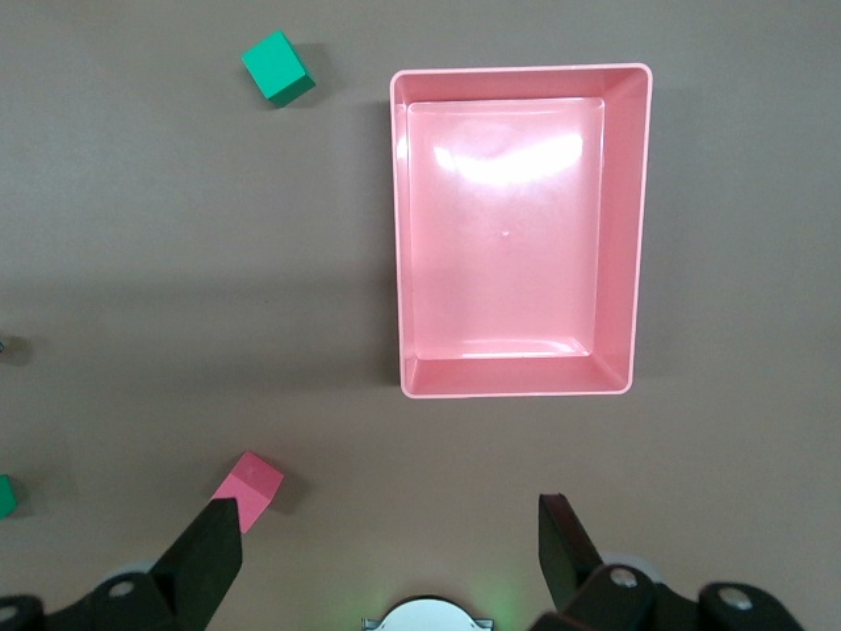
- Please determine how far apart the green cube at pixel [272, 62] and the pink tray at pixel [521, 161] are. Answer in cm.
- It's about 28.1 centimeters.
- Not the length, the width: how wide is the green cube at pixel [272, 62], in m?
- Approximately 0.049 meters.
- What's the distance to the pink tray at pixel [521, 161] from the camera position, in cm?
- The camera is 57.2 centimeters from the pink tray at pixel [521, 161].
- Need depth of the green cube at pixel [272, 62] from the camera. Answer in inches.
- I'd say 20.0 inches.
